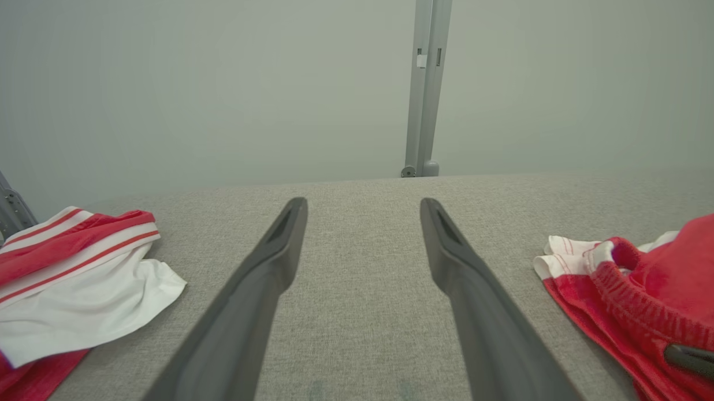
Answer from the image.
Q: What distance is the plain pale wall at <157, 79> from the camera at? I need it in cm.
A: 54.4 cm.
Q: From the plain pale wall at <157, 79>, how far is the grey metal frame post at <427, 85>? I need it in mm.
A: 555 mm.
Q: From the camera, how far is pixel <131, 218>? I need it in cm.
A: 23.1 cm.
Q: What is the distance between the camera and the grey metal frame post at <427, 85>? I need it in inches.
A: 24.1 in.
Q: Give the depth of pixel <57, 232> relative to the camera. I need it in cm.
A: 20.7 cm.
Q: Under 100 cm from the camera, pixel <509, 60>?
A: Yep.
